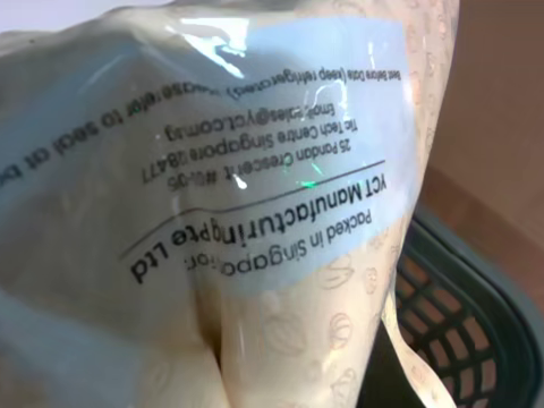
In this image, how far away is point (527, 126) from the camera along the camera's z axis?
2.452ft

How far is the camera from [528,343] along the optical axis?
26.9 centimetres

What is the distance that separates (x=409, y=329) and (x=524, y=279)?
51.2 cm

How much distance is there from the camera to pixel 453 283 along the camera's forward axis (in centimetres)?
31.3

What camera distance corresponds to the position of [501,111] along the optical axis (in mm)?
769

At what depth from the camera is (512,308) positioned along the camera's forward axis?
28.2 centimetres

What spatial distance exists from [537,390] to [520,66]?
26.89 inches

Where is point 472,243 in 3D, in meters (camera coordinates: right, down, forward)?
(0.404, 0.079, 0.754)

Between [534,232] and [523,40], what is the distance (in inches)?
15.72

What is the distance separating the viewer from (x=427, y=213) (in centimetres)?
32.8

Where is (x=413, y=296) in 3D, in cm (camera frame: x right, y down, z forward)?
(13.1, 8.6, 34.5)

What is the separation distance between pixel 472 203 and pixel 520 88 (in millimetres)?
255

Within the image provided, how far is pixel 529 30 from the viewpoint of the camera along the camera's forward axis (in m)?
0.688

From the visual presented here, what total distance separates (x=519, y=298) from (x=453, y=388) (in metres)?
0.094

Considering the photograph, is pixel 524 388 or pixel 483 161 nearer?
pixel 524 388

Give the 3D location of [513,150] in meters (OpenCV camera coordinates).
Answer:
(0.504, -0.113, 0.779)

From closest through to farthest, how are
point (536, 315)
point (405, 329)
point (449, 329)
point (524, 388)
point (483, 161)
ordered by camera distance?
1. point (524, 388)
2. point (536, 315)
3. point (449, 329)
4. point (405, 329)
5. point (483, 161)

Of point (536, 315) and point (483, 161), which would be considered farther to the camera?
point (483, 161)

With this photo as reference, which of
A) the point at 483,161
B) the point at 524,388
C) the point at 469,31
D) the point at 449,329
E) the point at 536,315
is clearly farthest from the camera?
the point at 483,161

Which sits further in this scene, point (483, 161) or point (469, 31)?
point (483, 161)

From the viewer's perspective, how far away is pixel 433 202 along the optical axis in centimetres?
80.9

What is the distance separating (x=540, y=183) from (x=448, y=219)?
197 mm

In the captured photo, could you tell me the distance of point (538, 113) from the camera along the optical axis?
2.385ft
